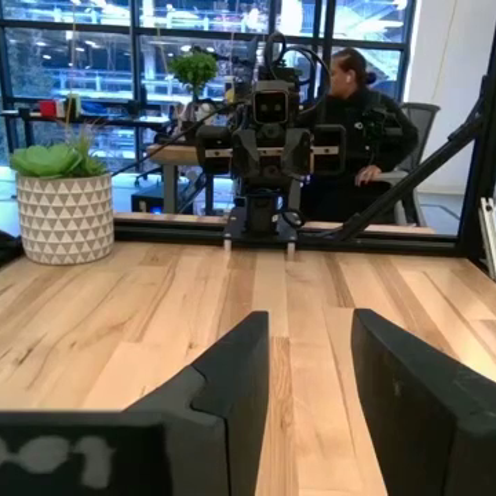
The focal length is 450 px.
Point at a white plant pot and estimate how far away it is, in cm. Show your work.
Position in the image: (65, 205)
Endpoints: (64, 180), (66, 264)
Size in the image = √((66 - 64)² + (264 - 180)²) = 84 px
Physical size ≈ 12.2 cm
Distance = focal length · physical size / size in the image = 450 · 12.2 / 84 = 65.4 cm
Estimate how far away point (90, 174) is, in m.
0.66
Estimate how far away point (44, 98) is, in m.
3.94
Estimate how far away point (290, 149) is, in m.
0.55
